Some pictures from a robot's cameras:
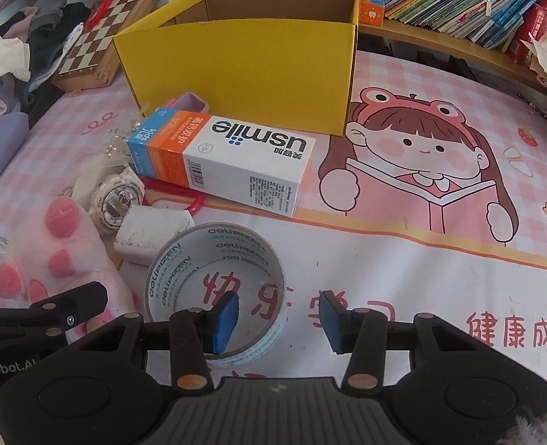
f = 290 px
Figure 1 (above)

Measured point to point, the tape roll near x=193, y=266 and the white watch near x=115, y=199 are 8.7 centimeters apart.
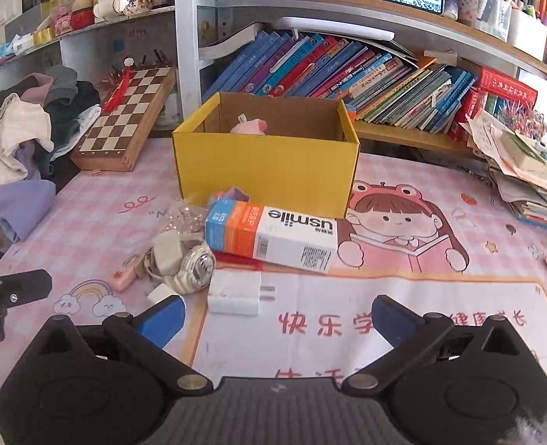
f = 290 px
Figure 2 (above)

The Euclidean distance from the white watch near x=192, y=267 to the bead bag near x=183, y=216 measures 11.3 centimeters.
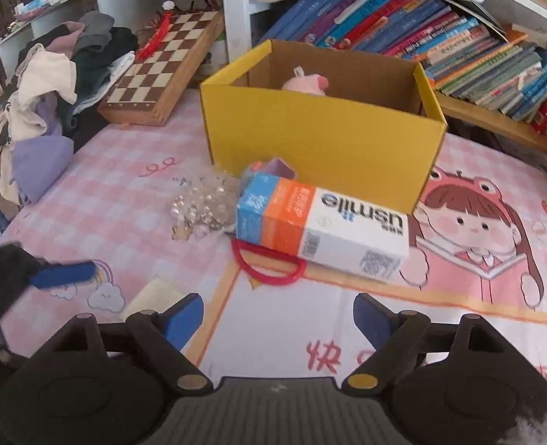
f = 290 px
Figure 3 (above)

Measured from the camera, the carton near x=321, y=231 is 22.5 centimeters away.
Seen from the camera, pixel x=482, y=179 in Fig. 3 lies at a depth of 34.7 centimeters.
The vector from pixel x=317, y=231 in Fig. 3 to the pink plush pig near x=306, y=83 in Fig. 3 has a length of 24.1 centimeters.
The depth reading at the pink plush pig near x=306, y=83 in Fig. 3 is 36.3 centimeters.
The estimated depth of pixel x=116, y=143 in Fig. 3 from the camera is 42.0 centimeters.
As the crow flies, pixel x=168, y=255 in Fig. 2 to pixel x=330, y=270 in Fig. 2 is 18.5 centimeters.
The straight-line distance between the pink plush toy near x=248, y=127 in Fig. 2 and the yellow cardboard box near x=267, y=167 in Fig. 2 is 14.8 centimeters.
